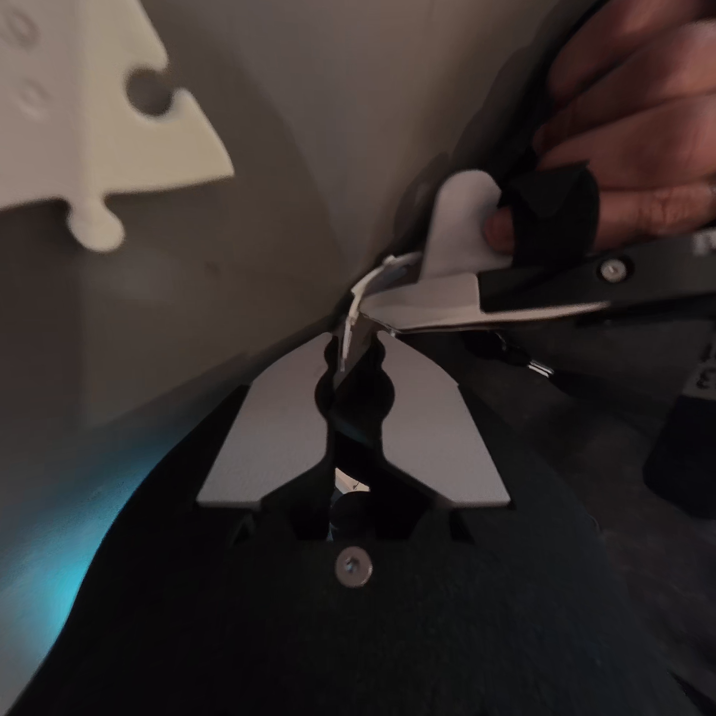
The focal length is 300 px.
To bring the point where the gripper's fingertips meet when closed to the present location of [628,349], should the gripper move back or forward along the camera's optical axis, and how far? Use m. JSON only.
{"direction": "forward", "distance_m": 0.066}

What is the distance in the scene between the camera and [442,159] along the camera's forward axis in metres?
0.12

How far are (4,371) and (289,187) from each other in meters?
0.06

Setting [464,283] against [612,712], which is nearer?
[612,712]

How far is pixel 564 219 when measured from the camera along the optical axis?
0.305 feet

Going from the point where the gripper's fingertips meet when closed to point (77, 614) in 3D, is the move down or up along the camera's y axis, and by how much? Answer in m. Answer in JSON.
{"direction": "down", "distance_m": 0.050}

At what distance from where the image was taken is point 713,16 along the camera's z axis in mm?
87

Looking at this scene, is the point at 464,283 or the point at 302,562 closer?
the point at 302,562

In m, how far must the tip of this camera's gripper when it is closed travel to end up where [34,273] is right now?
0.11

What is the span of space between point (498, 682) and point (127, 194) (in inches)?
3.30

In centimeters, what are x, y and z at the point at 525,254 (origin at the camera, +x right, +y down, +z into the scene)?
(5.5, -3.4, 9.9)

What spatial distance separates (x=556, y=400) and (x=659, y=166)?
0.19 meters

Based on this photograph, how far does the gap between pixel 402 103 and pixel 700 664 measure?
1.070ft

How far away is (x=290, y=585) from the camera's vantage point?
4.7cm

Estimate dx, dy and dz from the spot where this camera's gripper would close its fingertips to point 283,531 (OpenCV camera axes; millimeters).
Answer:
(-13, 42, -86)

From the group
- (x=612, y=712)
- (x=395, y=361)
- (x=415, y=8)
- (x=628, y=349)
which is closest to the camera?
(x=612, y=712)

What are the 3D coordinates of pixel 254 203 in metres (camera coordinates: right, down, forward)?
(-0.022, -0.032, 0.063)

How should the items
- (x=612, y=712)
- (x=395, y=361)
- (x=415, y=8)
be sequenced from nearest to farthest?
(x=612, y=712) < (x=415, y=8) < (x=395, y=361)

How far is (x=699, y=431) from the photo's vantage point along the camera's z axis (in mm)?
118

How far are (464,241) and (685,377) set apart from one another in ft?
0.63

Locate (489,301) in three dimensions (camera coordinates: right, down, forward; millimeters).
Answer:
(46, -20, 105)

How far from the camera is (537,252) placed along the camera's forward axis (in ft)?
0.32

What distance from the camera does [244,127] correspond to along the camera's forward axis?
0.05m

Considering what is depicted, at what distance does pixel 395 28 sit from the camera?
0.200 feet

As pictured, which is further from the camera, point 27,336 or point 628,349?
point 628,349

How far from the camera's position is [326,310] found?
127mm

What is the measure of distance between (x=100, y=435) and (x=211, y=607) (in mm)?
52
